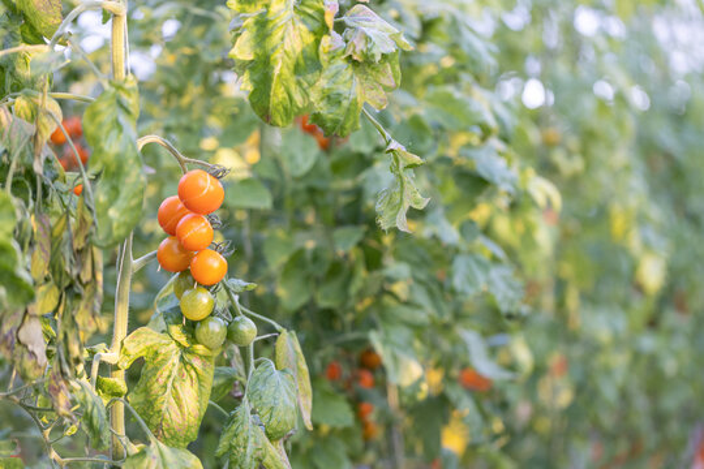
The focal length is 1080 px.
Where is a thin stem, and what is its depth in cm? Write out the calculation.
Position in the image: (119, 340)
Opposite edges: (116, 457), (129, 233)
Span in pixels = √((129 - 116)² + (457 - 233)²) = 224 px
Actual span ≈ 14.7 cm
Depth = focal length · actual span / span in pixels = 1080 · 14.7 / 224 = 70.9 cm
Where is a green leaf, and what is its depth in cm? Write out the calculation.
Position in the image: (115, 162)
Opposite edges: (114, 82), (116, 242)
Span in pixels = √((116 - 114)² + (242 - 82)²) = 160 px
Actual span ≈ 9.2 cm
Depth = focal length · actual span / span in pixels = 1080 · 9.2 / 160 = 62.1 cm
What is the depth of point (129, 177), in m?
0.617
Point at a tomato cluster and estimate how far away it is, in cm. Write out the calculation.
Position in the image: (361, 388)
Opposite edges: (360, 353), (372, 439)
Span in pixels = √((372 - 360)² + (439 - 353)²) = 87 px
Actual span ≈ 10.0 cm
Depth = focal length · actual span / span in pixels = 1080 · 10.0 / 87 = 124.1 cm
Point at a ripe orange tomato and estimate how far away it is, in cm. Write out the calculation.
Position in the image: (201, 192)
Opposite edges: (181, 177), (219, 206)
Span in pixels = √((219 - 181)² + (206 - 177)²) = 48 px
Actual span ≈ 3.1 cm
Depth = focal length · actual span / span in pixels = 1080 · 3.1 / 48 = 69.8 cm
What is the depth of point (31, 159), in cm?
64.9
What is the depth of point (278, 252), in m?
1.140
